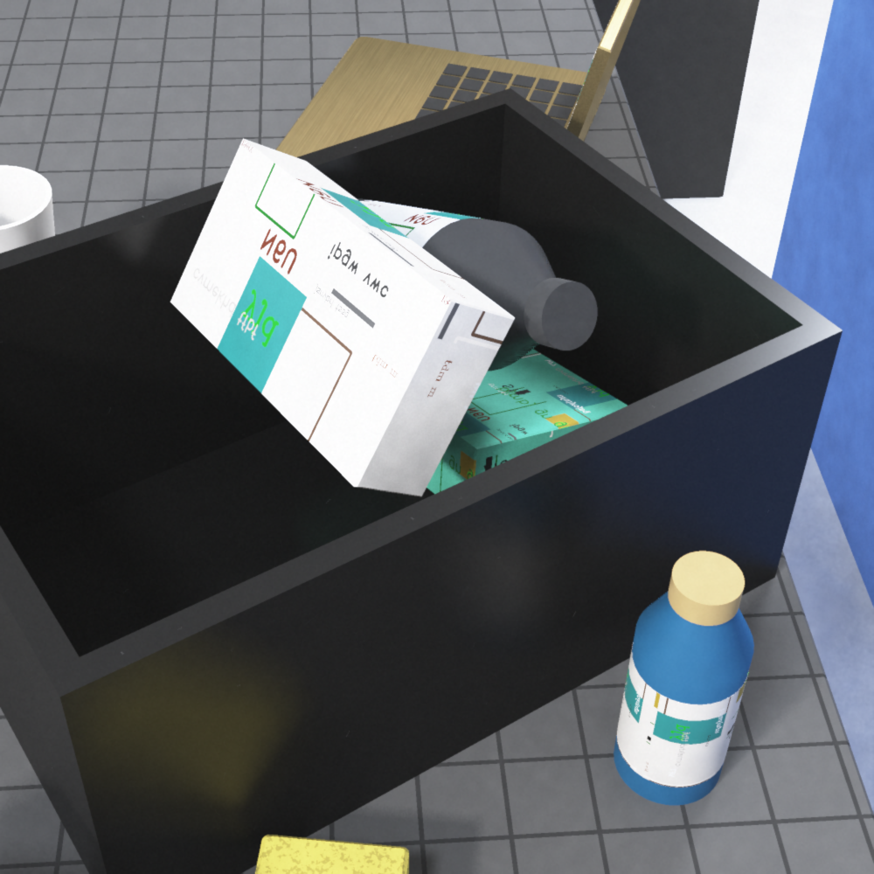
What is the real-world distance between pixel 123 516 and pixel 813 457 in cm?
112.8

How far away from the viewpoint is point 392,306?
0.596 m

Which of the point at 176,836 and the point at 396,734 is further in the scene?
the point at 396,734

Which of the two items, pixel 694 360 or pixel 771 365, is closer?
pixel 771 365

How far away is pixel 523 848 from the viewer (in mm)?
642

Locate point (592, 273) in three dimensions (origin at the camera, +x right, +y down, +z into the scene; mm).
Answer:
(86, -90, 783)

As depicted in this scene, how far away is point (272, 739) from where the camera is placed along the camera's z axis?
582mm

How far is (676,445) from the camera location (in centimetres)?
62.6

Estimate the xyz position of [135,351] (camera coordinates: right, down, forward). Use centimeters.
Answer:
(-15.9, -4.5, 74.7)

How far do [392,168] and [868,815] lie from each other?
1.343 feet

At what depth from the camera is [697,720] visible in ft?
2.018

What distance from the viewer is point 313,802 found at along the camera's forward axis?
24.79 inches

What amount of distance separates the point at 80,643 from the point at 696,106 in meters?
1.524

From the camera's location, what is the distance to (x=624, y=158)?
1072mm

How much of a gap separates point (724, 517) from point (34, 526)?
371 millimetres

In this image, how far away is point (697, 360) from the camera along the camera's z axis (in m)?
0.730

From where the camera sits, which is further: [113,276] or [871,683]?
[871,683]
